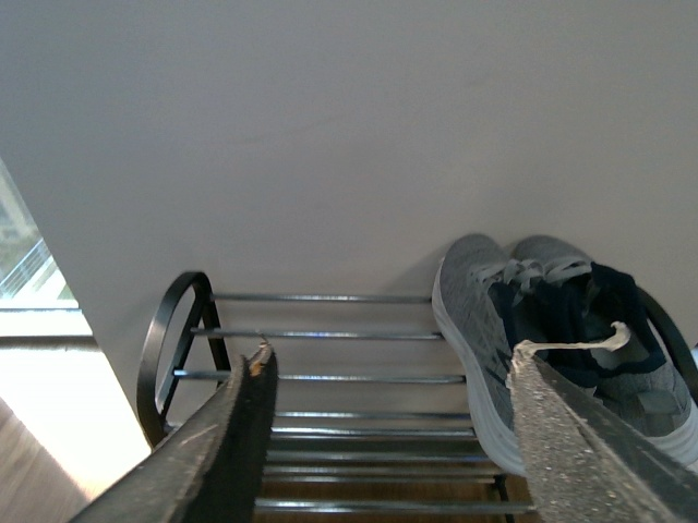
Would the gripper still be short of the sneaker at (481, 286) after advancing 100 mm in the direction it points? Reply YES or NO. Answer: YES
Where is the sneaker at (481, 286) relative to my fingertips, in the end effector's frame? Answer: Right 115 mm / down 148 mm / forward 265 mm
